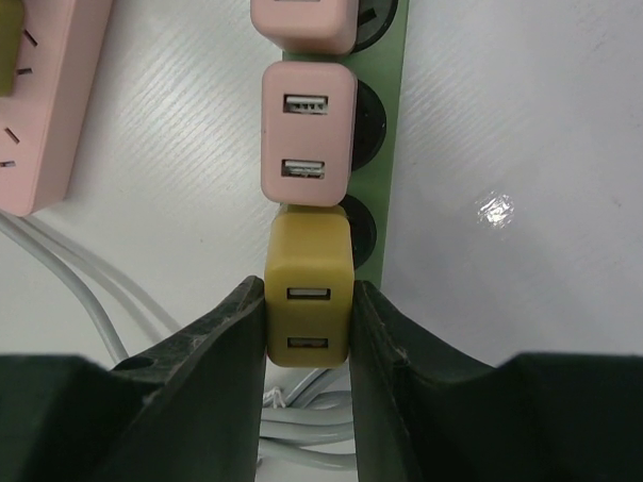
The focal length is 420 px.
The real-world distance between pixel 50,298 and pixel 198,400 is approximately 21.8 centimetres.
The picture puts pixel 339,259 at a depth of 11.9 centimetres.
Of pixel 523,99 and pixel 227,329, the camera is farther from pixel 523,99.
In camera coordinates, pixel 50,298 has a depth of 23.4 centimetres.
Judging by eye, pixel 198,400 is 6.3 centimetres from the camera.
Seen from the camera, pixel 557,170 lies at a depth of 18.8 centimetres.
Judging by eye, pixel 263,151 is 12.0 centimetres from the camera.
Measured in 3D, the distance from pixel 263,151 to pixel 523,99 is 12.4 centimetres.
